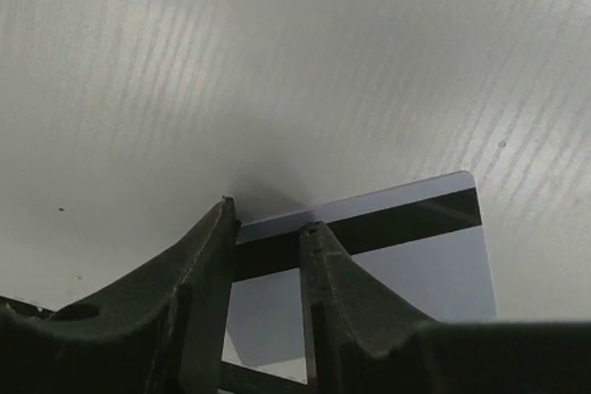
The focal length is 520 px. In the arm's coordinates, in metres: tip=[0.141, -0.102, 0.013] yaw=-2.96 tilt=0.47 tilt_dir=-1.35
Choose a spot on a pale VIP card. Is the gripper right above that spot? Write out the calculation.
Pale VIP card: pixel (414, 234)
Going straight down, the gripper lands at: (270, 226)
Error right in the image ≈ 0.042 m
Error up in the image ≈ -0.002 m
Image right, in the arm's axes = (cos(yaw), sin(yaw)) = (cos(-2.96), sin(-2.96)) = (-0.984, -0.181)
Image up, in the arm's axes = (-sin(yaw), cos(yaw)) = (0.181, -0.984)
Move = error right × image right + error up × image up = 0.042 × (-0.984, -0.181) + (-0.002) × (0.181, -0.984) = (-0.042, -0.006) m
New position = tip + move = (0.141, -0.102) + (-0.042, -0.006) = (0.099, -0.108) m
Distance to move = √((-0.042)² + (-0.006)²) = 0.042 m
Lined up (within 0.02 m)? 0.042 ≥ 0.02, so no
